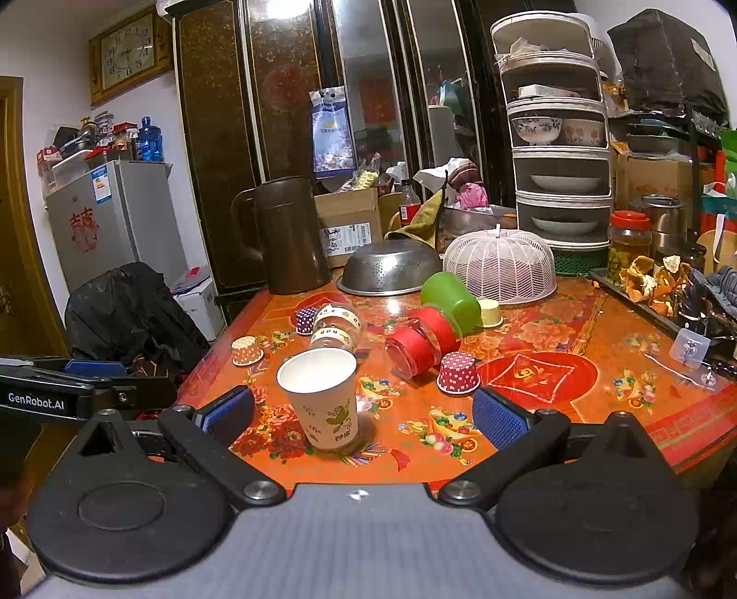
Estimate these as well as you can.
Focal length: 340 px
Give me the longest visible dimension of the paper cup seen at (316, 379). Give it in centimeters.

9.4

What's the actual width across the paper cup seen at (316, 379), in centimeters?

5.6

Estimate the distance from the camera to the paper cup seen at (316, 379). Give it in centimeters.

28.2

